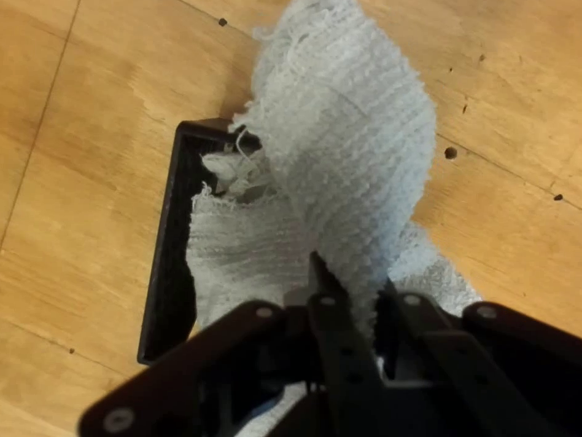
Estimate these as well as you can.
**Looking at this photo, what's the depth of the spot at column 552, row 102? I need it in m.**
0.34 m

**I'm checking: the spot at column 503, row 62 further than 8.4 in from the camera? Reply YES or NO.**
YES

